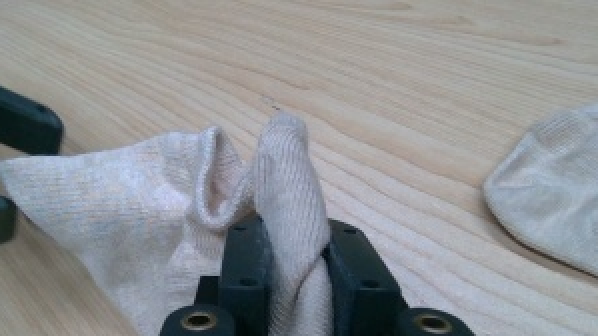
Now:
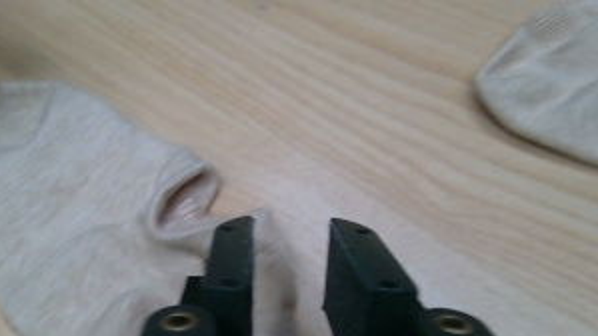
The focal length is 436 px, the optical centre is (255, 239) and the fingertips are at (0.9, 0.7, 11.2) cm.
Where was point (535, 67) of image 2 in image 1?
[543, 174]
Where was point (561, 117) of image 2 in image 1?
[571, 229]
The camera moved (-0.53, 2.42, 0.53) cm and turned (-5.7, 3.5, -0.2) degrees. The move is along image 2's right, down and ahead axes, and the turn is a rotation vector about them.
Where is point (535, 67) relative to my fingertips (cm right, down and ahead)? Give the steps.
Match in image 1: (543, 174)
Lens distortion: small
With the camera's turn undone = (543, 174) rotated by (5.7, -3.5, 0.2) degrees = (512, 133)
Disparity in y = 133 - 67 = 66 px
Pixels from centre = 133 - 239 = -106 px
Depth = (focal length * move down - pixels from centre * move ahead) / disparity = (436 * 2.42 - (-106) * 0.53) / 66 = (1055.12 - (-56.18)) / 66 = 1111.3 / 66 = 16.8 cm
Right of the camera = (x - centre x) * depth / focal length = (535 - 255) * 16.8 / 436 = 10.8 cm
Down from the camera = (y - centre y) * depth / focal length = (67 - 239) * 16.8 / 436 = -6.6 cm
From the fingertips = (right, down, depth) - fingertips = (10.8, -6.6, 16.8) - (0.9, 0.7, 11.2) = (9.9, -7.3, 5.6) cm
Is that point where the fingertips would close? no
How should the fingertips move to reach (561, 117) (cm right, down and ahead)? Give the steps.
Match in image 1: (571, 229)
Lens distortion: small
With the camera's turn undone = (571, 229) rotated by (5.7, -3.5, 0.2) degrees = (534, 188)
Disparity in y = 188 - 117 = 71 px
Pixels from centre = 188 - 239 = -51 px
Depth = (focal length * move down - pixels from centre * move ahead) / disparity = (436 * 2.42 - (-51) * 0.53) / 71 = (1055.12 - (-27.03)) / 71 = 1082.15 / 71 = 15.2 cm
Right of the camera = (x - centre x) * depth / focal length = (561 - 255) * 15.2 / 436 = 10.7 cm
Down from the camera = (y - centre y) * depth / focal length = (117 - 239) * 15.2 / 436 = -4.3 cm
From the fingertips = (right, down, depth) - fingertips = (10.7, -4.3, 15.2) - (0.9, 0.7, 11.2) = (9.8, -5.0, 4.0) cm
Is that point where the fingertips would close? no
